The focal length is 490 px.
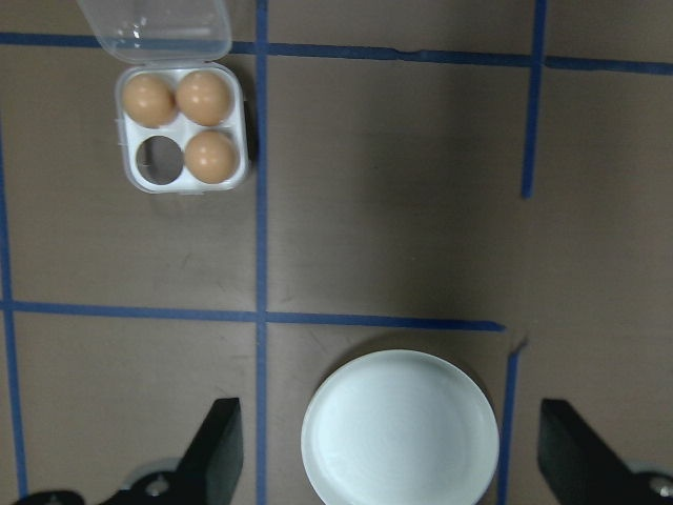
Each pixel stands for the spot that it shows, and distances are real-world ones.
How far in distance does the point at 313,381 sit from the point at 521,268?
0.724 feet

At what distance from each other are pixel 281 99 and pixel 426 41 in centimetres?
13.5

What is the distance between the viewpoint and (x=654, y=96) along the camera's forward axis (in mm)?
424

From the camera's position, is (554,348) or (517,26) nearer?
(517,26)

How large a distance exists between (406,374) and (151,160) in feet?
0.989

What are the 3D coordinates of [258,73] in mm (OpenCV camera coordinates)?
(-72, -157, 424)

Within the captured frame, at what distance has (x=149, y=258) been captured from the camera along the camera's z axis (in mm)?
449

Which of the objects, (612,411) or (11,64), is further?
(612,411)

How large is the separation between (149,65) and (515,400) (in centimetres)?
44.1

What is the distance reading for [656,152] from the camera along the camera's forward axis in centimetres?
43.1

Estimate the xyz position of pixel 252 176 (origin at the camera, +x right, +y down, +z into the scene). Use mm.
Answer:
(-79, -69, 437)

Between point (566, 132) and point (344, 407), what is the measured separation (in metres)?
0.322

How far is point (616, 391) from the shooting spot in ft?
1.520

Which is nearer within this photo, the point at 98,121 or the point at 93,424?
the point at 98,121

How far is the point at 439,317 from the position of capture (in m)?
0.454

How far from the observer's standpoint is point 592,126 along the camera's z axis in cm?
42.8

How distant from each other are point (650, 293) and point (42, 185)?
1.854 ft

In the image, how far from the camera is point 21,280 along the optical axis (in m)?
0.453

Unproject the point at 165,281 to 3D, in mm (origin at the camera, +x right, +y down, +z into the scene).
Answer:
(-163, 26, 452)

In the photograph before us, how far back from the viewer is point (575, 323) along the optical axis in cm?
45.4

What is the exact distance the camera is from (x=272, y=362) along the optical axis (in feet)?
1.518
